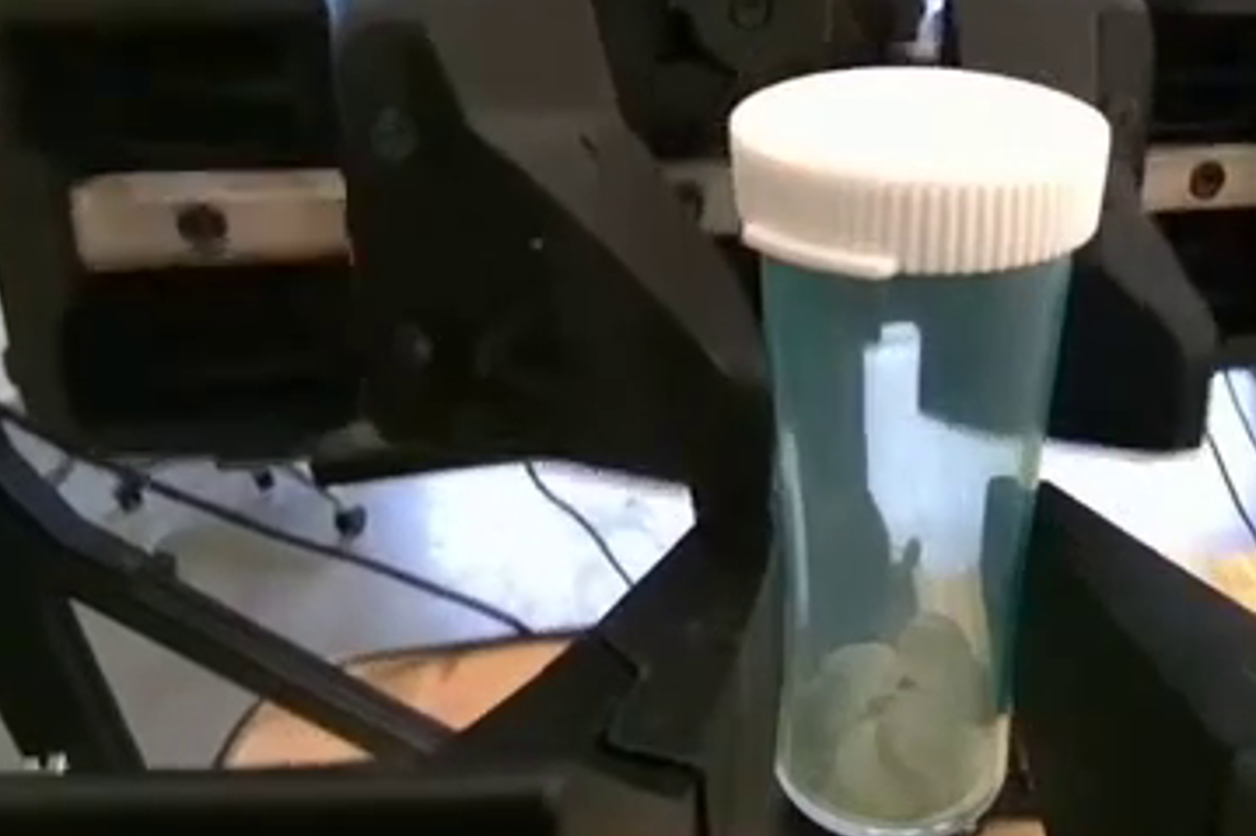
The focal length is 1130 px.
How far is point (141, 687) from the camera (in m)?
0.616
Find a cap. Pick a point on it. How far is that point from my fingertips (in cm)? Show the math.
Where the fingertips would meet: at (898, 529), depth ≈ 10.9 cm
Cap: at (918, 166), depth ≈ 7.8 cm
Ahead = object depth − fingertip depth = 7.8 − 10.9 = -3.1 cm
Right of the fingertips ≈ -0.2 cm
Down from the fingertips ≈ -3.0 cm
Straight-line distance = √(ahead² + right² + down²) = √((-3.1)² + (-0.2)² + (-3.0)²) = 4.3 cm
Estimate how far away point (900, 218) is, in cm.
7.9
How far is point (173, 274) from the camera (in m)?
0.148
